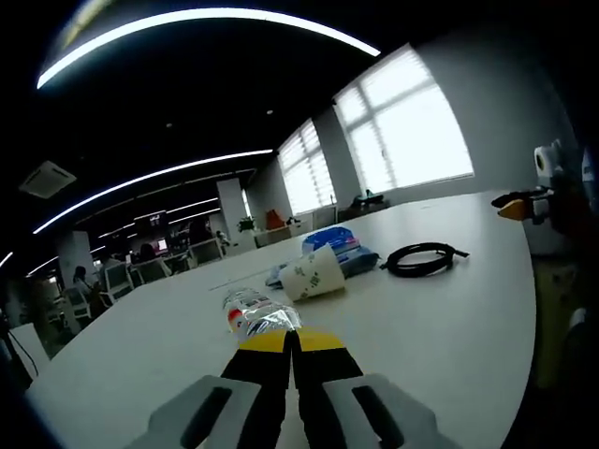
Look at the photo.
I'd like the distance from the camera to point column 429, row 182.
Options: 2.0 m | 3.6 m | 6.6 m | 11.9 m
2.0 m
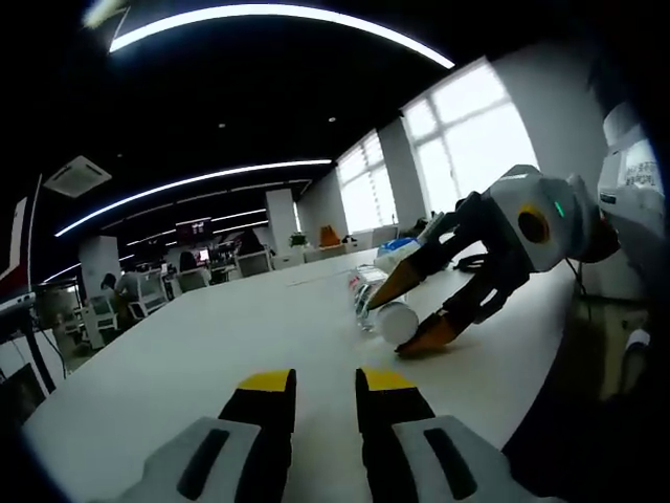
I'd like the distance from the camera to point column 335, row 346. Give it in m. No need to be exact.
0.2 m
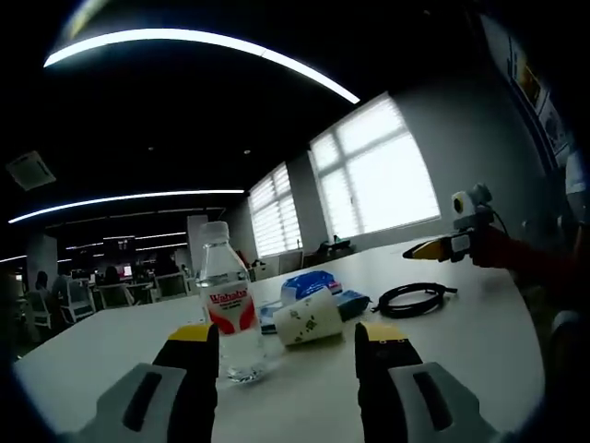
I'd like the distance from the camera to point column 417, row 321.
Options: 0.5 m | 0.2 m
0.2 m
